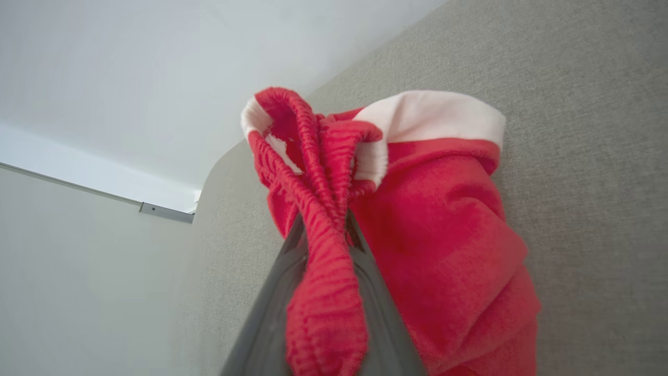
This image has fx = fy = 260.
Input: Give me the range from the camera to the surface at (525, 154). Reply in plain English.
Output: 6.0 in or so.
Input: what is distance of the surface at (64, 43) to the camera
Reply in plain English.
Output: Approximately 19.6 in.
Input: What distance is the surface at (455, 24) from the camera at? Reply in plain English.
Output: Roughly 9.2 in from the viewpoint.
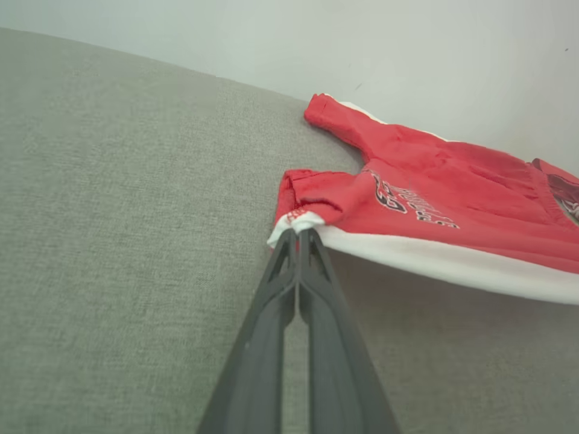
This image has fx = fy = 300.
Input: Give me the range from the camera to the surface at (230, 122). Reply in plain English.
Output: 11.2 in or so.
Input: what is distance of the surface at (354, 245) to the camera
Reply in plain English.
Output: Approximately 4.9 in.
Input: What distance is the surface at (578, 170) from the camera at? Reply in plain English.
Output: Roughly 30.3 in from the viewpoint.
